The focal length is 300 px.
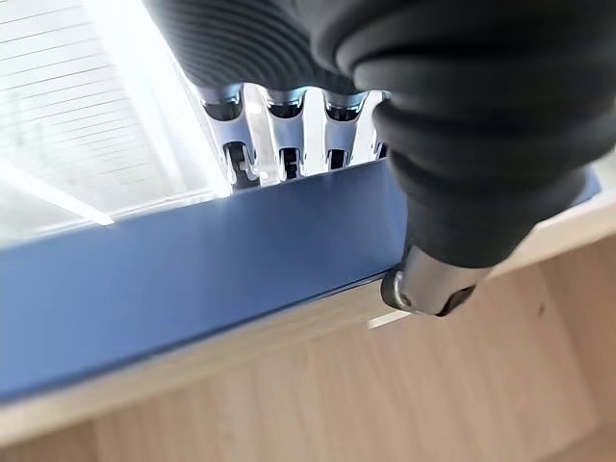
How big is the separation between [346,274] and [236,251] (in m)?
0.039

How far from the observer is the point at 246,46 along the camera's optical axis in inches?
2.82

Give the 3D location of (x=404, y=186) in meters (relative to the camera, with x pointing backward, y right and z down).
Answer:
(-0.071, 0.021, -0.014)

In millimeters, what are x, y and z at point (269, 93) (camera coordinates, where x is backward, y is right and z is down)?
(-100, -15, -51)

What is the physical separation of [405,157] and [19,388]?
0.146 m

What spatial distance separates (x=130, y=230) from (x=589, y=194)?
0.565 ft

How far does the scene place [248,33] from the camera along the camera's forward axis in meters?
0.067

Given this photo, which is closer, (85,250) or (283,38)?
(283,38)

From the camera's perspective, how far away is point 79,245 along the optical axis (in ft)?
0.331

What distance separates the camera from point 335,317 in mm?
139

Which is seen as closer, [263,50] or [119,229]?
[263,50]

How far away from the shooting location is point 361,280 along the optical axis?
0.108m

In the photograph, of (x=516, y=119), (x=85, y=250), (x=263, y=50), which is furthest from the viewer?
(x=85, y=250)

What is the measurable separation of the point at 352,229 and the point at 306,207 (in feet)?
0.061

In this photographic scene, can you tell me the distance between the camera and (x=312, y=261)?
0.345ft

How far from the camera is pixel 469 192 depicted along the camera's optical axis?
0.209 feet

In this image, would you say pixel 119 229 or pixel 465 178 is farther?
pixel 119 229

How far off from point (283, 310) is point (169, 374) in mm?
105

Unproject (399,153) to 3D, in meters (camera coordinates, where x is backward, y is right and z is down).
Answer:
(-0.066, 0.018, -0.020)

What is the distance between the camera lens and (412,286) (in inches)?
3.84

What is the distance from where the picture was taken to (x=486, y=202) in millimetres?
64

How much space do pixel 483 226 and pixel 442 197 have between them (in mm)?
12

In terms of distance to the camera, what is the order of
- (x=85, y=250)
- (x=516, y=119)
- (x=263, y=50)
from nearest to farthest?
1. (x=516, y=119)
2. (x=263, y=50)
3. (x=85, y=250)
